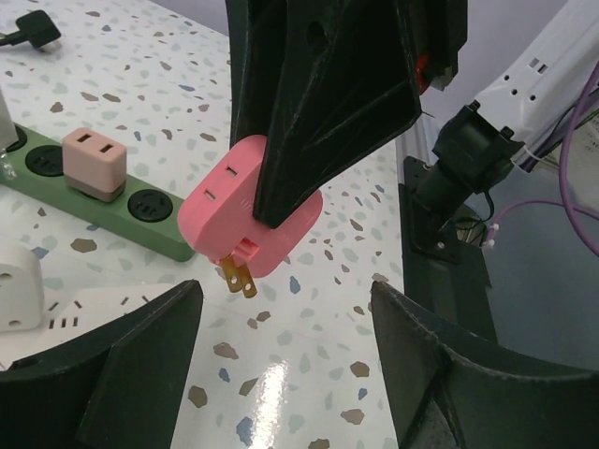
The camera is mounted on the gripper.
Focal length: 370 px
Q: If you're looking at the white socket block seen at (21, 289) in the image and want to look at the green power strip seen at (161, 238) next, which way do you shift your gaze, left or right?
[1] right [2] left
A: 1
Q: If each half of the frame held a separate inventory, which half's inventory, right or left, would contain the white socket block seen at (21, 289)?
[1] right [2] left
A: 2
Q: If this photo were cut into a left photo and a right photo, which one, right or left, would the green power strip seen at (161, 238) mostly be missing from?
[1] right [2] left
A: 1
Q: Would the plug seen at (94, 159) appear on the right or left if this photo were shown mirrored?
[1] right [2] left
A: 1
